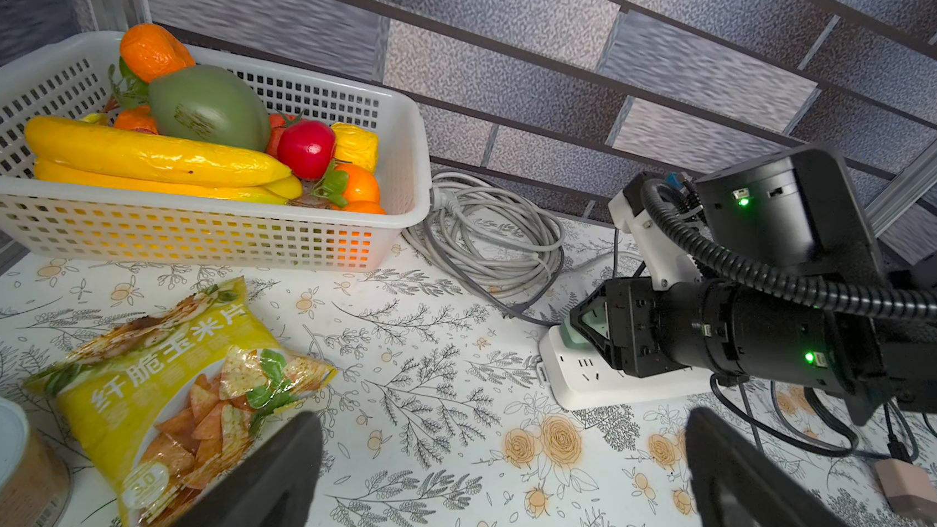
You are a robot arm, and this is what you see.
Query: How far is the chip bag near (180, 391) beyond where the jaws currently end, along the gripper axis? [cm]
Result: approx. 10.2 cm
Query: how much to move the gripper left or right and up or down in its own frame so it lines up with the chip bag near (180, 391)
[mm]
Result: left: 203 mm, down: 114 mm
